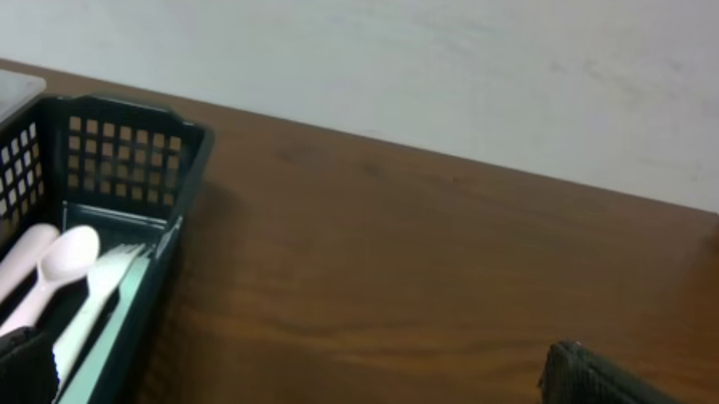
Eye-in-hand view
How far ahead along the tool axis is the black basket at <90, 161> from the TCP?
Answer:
0.274 meters or so.
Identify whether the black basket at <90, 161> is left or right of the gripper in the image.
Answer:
My answer: left.
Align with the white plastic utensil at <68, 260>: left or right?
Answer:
From what I can see, left.
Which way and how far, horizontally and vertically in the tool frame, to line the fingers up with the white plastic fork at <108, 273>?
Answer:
To center the white plastic fork at <108, 273> on the tool axis, the gripper moves 0.113 meters left and 0.107 meters down.
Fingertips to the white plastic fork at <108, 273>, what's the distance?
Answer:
About 0.246 meters.
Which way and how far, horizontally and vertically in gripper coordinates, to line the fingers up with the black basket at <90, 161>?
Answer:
Aligning the claw with the black basket at <90, 161> in the gripper's own frame takes 0.148 meters left and 0.068 meters down.
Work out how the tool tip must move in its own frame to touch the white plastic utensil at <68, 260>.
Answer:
Move the gripper 0.139 meters left, 0.102 meters down and 0.197 meters forward.
